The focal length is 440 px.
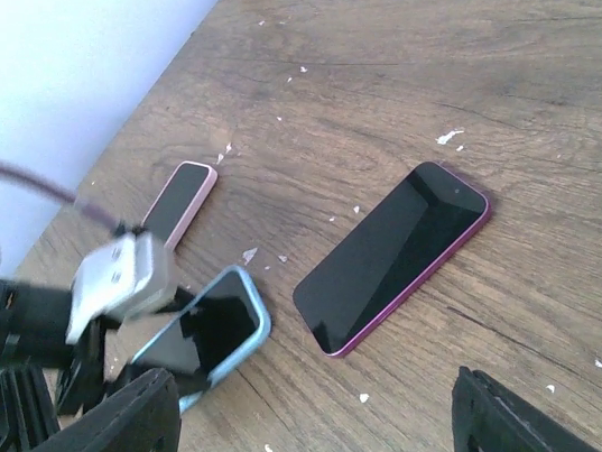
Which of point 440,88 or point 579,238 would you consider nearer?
point 579,238

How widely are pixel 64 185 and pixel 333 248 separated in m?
0.653

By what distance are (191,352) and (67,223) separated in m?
0.453

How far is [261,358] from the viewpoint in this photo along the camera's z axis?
0.331 metres

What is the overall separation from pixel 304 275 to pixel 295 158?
0.134 metres

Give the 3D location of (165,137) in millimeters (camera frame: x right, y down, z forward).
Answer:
(-197, -129, 643)

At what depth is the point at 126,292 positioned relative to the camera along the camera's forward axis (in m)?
0.268

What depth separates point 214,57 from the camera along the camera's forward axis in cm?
68.0

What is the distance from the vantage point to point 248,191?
0.450m

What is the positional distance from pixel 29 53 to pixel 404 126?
65.9 cm

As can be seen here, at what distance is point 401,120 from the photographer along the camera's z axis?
36.8 centimetres

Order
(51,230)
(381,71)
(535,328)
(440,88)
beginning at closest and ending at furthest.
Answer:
(535,328), (440,88), (381,71), (51,230)

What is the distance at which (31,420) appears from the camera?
48.4cm

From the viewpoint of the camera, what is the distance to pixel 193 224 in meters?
0.481

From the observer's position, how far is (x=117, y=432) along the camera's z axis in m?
0.068

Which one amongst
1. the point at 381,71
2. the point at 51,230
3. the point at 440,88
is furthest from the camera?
the point at 51,230

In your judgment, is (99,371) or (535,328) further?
(99,371)

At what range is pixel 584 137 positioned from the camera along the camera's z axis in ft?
0.873

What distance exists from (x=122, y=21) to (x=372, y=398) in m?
0.782

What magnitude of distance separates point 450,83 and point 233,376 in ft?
0.959

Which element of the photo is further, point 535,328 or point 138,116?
point 138,116

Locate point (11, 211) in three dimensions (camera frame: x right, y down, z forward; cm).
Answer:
(-50.1, -2.5, 76.2)

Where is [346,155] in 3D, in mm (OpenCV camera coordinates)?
(41, -62, 389)
